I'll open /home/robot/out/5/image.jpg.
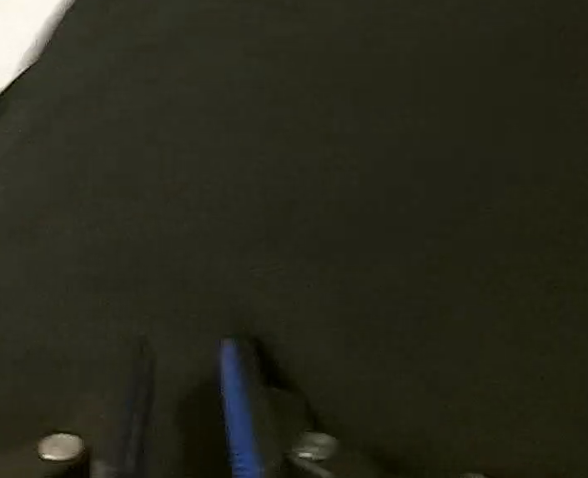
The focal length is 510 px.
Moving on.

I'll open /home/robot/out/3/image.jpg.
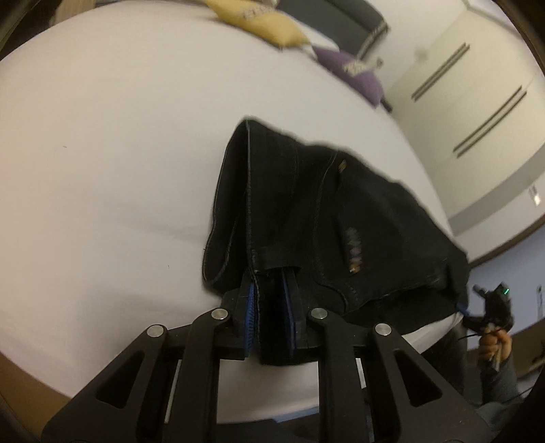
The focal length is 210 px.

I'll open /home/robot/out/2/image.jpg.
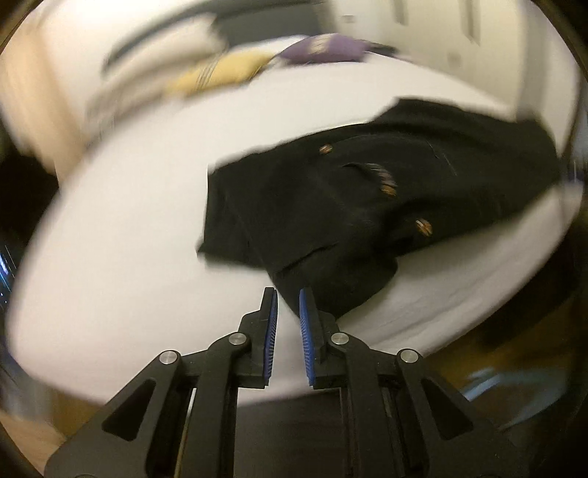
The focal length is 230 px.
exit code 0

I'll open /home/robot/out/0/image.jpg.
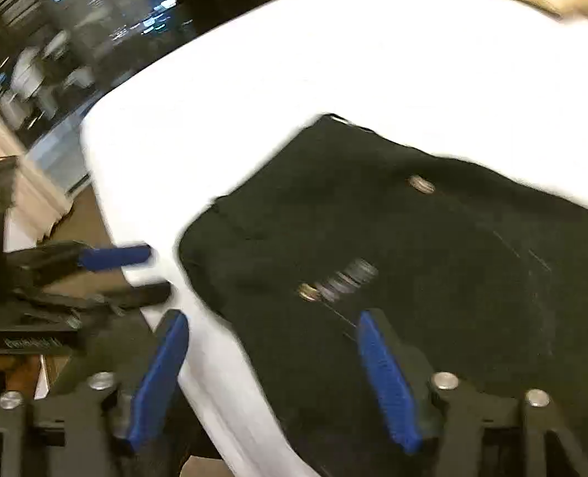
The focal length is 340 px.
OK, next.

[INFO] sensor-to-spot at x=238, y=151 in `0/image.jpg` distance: 41 cm
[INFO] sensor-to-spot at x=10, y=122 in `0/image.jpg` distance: 193 cm
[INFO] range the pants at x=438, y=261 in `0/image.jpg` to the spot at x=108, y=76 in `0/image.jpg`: 267 cm
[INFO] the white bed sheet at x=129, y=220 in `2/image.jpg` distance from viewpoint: 24 cm
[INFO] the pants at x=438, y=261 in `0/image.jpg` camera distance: 21 cm
